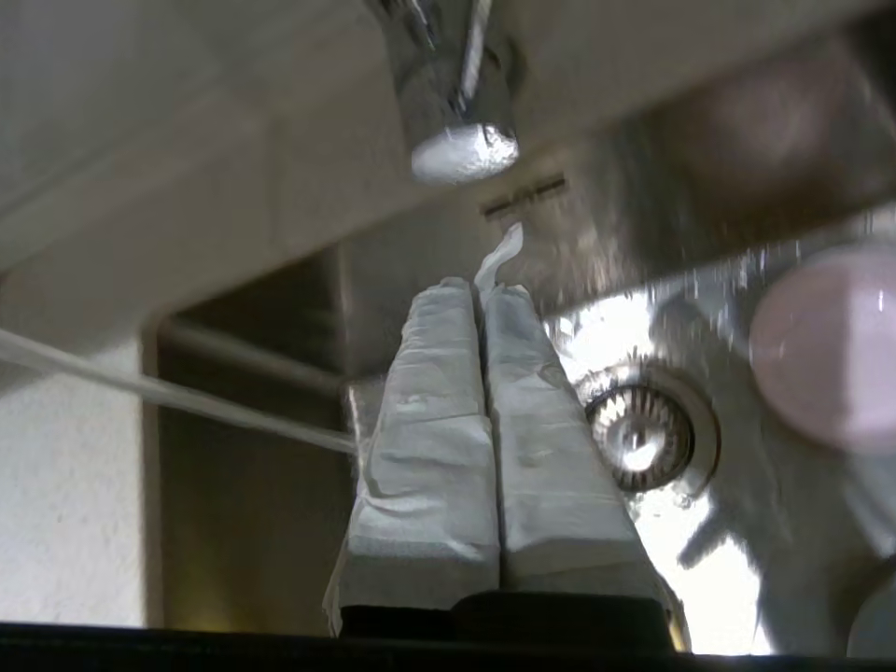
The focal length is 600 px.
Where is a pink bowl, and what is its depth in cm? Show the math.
Position in the image: (873, 346)
Edges: (863, 244), (884, 454)
Span in pixels = sqrt((884 - 863)**2 + (454 - 244)**2) = 211 px
True span ~ 13.9 cm
Distance from the camera = focal length * true span / span in pixels = 600 * 13.9 / 211 = 39.5 cm
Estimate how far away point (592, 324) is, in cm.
47.2
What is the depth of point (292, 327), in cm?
43.0
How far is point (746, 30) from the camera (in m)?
0.271
